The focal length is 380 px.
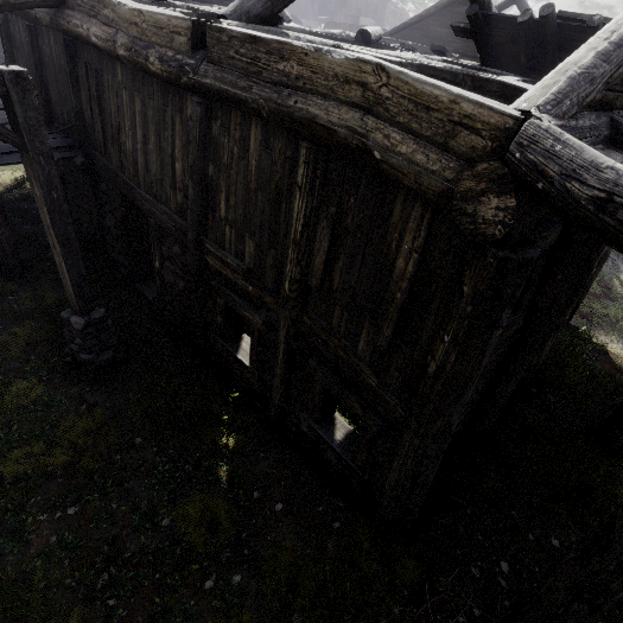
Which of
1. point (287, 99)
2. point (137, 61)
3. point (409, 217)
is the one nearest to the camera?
point (409, 217)

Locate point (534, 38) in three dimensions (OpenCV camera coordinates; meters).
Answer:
(5.07, -6.14, 8.71)

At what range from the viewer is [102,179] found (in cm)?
930

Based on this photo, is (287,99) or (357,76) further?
(287,99)

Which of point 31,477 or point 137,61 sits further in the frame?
point 137,61

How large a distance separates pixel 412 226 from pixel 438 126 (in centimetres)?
86

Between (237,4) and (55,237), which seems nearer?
(237,4)

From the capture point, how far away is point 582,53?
3.20m

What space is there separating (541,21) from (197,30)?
23.1ft

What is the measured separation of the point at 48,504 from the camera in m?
5.32

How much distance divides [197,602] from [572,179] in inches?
229

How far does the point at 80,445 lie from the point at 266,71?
19.3 feet

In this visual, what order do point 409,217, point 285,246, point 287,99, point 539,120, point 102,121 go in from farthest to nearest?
point 102,121
point 285,246
point 287,99
point 409,217
point 539,120

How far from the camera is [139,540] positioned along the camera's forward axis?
5.04 meters

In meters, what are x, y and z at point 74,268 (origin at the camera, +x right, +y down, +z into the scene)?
(-3.81, -0.67, 6.36)

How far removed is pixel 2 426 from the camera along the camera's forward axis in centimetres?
626

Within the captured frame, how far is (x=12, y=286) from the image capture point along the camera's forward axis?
29.7ft

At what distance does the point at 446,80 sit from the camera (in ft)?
17.2

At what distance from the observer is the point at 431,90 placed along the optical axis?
10.6ft

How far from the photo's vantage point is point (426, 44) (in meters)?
19.1

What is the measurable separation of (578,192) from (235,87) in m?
4.11

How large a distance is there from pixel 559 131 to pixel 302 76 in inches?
105

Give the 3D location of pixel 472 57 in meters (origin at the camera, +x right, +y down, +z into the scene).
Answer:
(7.55, -11.71, 17.95)
